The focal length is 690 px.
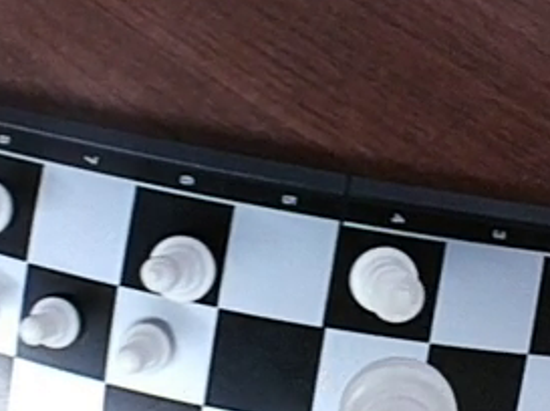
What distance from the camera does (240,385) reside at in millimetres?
206

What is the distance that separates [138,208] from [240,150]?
0.129 feet

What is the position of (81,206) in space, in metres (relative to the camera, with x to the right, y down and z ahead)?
(-0.061, 0.001, 0.210)

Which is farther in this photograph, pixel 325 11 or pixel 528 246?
pixel 325 11

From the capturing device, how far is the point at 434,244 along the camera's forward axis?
203 mm

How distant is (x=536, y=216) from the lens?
0.661ft

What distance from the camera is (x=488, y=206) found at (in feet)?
0.66

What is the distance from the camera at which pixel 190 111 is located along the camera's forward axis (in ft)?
0.74

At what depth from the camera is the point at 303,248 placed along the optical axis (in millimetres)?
205

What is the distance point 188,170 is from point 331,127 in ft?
0.16

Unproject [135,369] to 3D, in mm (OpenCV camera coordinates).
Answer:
(-42, 49, 199)

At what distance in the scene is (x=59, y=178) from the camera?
0.691 ft

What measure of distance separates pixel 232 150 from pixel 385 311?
0.07 meters

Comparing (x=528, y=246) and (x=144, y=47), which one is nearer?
(x=528, y=246)

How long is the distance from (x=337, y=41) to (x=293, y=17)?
1.7 centimetres

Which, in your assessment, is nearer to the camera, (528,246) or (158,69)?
(528,246)

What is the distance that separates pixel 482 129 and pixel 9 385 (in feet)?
0.59

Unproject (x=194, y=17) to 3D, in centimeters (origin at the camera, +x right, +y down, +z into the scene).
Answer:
(-2.8, -6.3, 22.5)

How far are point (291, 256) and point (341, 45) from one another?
0.07 metres

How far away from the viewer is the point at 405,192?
8.05 inches

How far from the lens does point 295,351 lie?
205 millimetres
